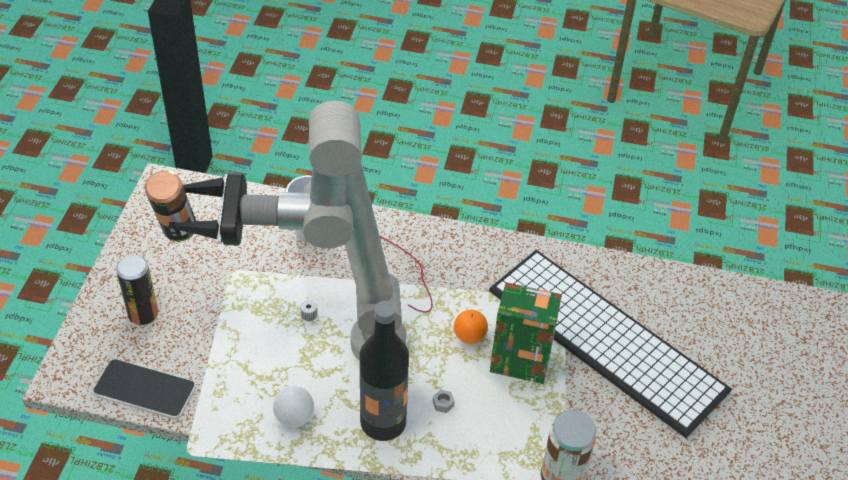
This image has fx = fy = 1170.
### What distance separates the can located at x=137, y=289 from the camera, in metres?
1.96

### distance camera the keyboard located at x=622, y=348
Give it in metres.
2.02

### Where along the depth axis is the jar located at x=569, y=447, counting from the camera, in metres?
1.74

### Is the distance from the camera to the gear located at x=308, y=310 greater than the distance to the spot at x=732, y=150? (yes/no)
No

